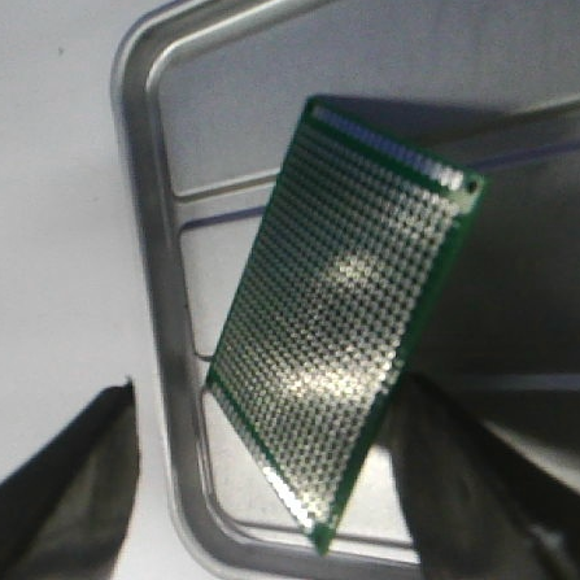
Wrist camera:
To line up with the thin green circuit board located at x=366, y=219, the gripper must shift right.
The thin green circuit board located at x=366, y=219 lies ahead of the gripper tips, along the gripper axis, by 1.5 centimetres.
